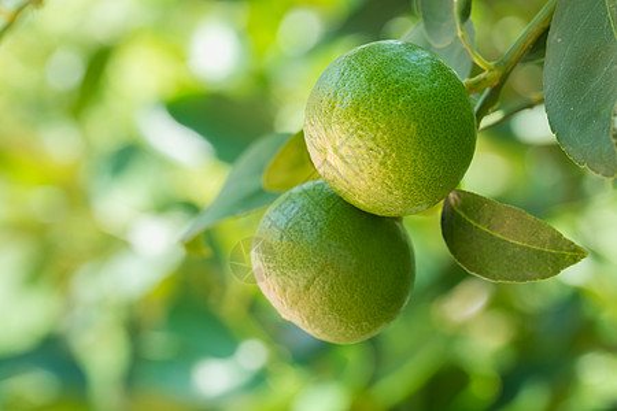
Input: Checking: how far is the green leaf at pixel [503, 240] from my camera right now in millimeters? Digits only.
Output: 293
Input: I want to know how far the pair of limes at pixel [364, 189] is from the camera. In millimeters, please. Digits only.
Output: 290
Input: Estimate how far from the lens the unripe citrus fruit at pixel [390, 128] is. In millimeters, please. Digits only.
Output: 281
Input: What's the depth of the spot at pixel [279, 239] in this frame in millimeters? Digits only.
Output: 313
Input: i need the depth for the spot at pixel [365, 134]
In millimeters, please. Digits only.
Output: 283
